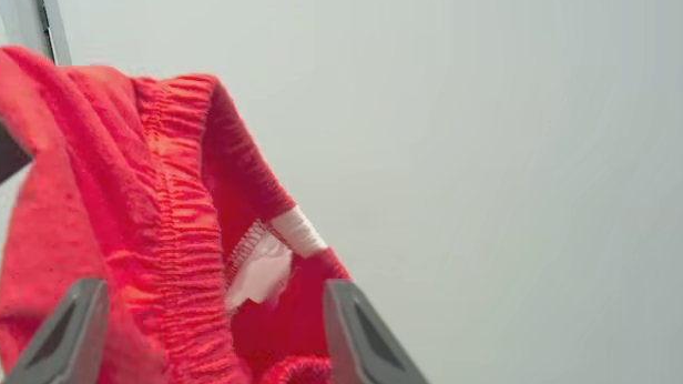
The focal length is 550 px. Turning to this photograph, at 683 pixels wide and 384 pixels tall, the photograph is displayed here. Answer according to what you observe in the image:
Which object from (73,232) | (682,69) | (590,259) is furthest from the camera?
(590,259)

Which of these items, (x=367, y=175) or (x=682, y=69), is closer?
(x=682, y=69)

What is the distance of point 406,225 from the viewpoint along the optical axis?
2.186ft

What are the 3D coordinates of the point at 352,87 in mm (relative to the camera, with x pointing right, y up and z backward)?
(9, 113, -635)

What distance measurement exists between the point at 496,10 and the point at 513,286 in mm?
287

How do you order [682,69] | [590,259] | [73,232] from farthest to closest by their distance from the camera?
[590,259]
[682,69]
[73,232]

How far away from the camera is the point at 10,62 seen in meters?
0.13

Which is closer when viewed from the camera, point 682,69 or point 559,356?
point 682,69

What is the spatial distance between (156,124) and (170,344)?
6.1cm

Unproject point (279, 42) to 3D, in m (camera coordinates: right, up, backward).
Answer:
(-0.070, 0.168, -0.640)

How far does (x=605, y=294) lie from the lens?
633mm

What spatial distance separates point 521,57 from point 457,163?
0.12 m

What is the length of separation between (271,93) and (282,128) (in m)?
0.04

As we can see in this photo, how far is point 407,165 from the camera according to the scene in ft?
2.12

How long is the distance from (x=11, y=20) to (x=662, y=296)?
30.32 inches

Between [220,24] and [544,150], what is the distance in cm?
37.2

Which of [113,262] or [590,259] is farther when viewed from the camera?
[590,259]

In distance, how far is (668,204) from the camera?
594 millimetres

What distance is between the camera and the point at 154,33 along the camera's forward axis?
0.68 meters

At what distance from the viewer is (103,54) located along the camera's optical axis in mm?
697

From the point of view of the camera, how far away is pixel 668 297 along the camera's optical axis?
618 mm

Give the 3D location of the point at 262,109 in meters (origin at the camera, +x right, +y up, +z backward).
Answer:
(-0.095, 0.099, -0.669)

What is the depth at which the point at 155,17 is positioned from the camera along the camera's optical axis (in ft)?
2.19
